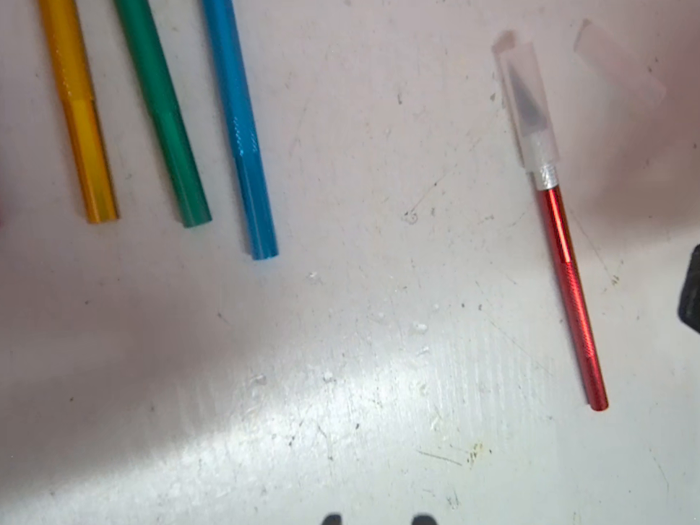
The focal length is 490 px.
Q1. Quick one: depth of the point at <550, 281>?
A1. 18.6 centimeters

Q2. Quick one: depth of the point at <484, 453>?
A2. 17.9 centimeters

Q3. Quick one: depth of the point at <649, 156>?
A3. 20.2 centimeters

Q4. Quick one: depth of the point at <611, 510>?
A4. 21.2 centimeters

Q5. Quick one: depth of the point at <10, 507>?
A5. 12.1 centimeters

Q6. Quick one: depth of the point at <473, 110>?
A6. 16.5 centimeters

